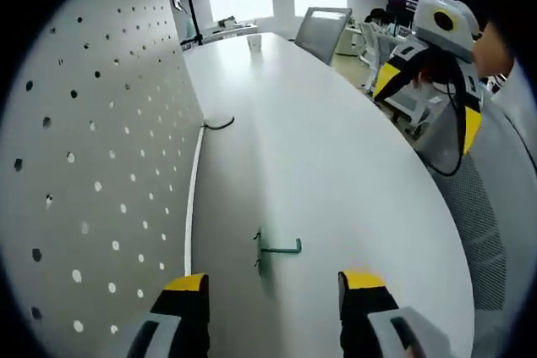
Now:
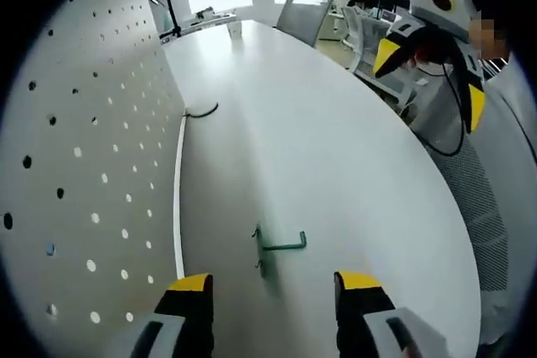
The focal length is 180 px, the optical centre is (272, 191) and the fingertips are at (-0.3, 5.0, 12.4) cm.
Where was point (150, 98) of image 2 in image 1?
[164, 105]
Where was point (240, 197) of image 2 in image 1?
[247, 203]
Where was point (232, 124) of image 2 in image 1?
[246, 138]
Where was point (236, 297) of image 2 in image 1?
[231, 298]
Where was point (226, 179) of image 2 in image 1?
[236, 187]
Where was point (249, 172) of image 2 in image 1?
[257, 180]
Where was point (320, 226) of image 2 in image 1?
[317, 233]
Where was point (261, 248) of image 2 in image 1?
[260, 249]
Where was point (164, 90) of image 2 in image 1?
[182, 98]
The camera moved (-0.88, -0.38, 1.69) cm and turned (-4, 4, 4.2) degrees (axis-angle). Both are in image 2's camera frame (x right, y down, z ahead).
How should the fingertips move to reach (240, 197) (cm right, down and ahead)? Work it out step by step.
In image 1: (247, 203)
Lens distortion: small
Without the rotation = (247, 203) rotated by (4, -4, -4.2) degrees = (235, 193)
Parallax in x = 235 - 240 = -5 px, too small to triangulate
Depth ~ 17.6 cm
Right of the camera = (x - centre x) * depth / focal length = (240 - 272) * 17.6 / 180 = -3.1 cm
Down from the camera = (y - centre y) * depth / focal length = (197 - 191) * 17.6 / 180 = 0.6 cm
Offset = (right, down, depth) - fingertips = (-3.1, 0.6, 17.6) - (-0.3, 5.0, 12.4) = (-2.8, -4.4, 5.2) cm
Would the fingertips close on that exact spot? no
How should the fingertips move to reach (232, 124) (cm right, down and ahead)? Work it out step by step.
In image 1: (246, 138)
Lens distortion: small
Without the rotation = (246, 138) rotated by (4, -4, -4.2) degrees = (228, 126)
Parallax in x = 228 - 232 = -4 px, too small to triangulate
Depth ~ 23.2 cm
Right of the camera ~ -5.5 cm
Down from the camera ~ -9.2 cm
Offset = (right, down, depth) - fingertips = (-5.5, -9.2, 23.2) - (-0.3, 5.0, 12.4) = (-5.2, -14.2, 10.8) cm
Would the fingertips close on that exact spot? no
